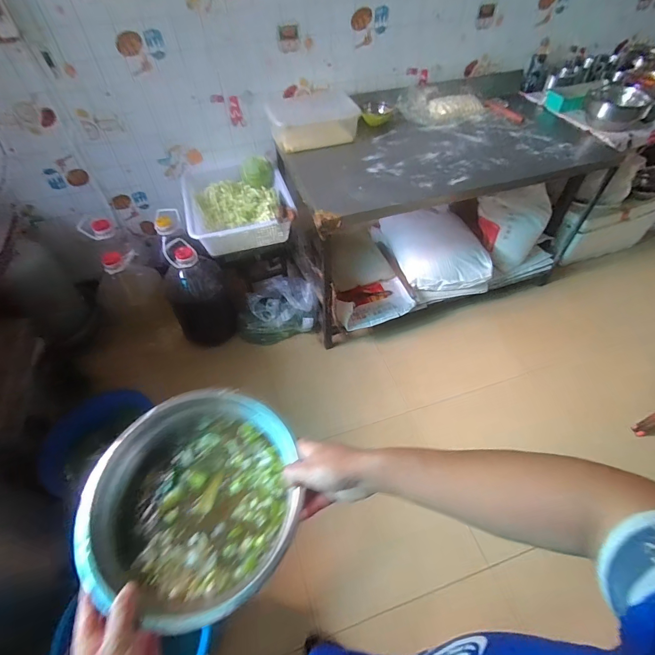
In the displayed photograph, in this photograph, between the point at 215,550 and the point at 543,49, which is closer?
the point at 215,550

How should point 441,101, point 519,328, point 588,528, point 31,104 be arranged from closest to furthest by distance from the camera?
1. point 588,528
2. point 31,104
3. point 441,101
4. point 519,328

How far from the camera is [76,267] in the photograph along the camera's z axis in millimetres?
1819

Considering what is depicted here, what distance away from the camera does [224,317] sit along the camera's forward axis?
5.799ft

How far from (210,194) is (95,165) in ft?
1.664

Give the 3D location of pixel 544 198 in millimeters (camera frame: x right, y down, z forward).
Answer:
(1076, -638, 1815)

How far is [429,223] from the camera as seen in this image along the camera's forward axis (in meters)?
1.986

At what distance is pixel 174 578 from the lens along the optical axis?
0.409m

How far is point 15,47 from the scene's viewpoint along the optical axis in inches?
49.64

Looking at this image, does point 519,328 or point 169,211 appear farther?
point 519,328

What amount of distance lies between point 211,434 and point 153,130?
159.4cm

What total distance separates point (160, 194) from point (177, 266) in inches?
19.19

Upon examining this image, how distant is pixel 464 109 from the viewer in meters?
1.722

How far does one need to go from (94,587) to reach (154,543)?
0.217ft

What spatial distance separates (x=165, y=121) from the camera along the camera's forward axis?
158.4 centimetres

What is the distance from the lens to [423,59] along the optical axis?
170.4 centimetres

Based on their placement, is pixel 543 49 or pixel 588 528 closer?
pixel 588 528

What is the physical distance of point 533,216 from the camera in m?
1.843

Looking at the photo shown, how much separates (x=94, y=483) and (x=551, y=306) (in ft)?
7.378

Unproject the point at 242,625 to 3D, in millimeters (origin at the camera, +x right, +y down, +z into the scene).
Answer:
(-247, 867, 1067)

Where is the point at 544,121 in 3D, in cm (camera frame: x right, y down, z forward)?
(103.9, -98.7, 176.0)

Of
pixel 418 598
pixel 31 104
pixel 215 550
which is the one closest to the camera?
pixel 215 550

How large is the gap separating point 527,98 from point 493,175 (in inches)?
30.40
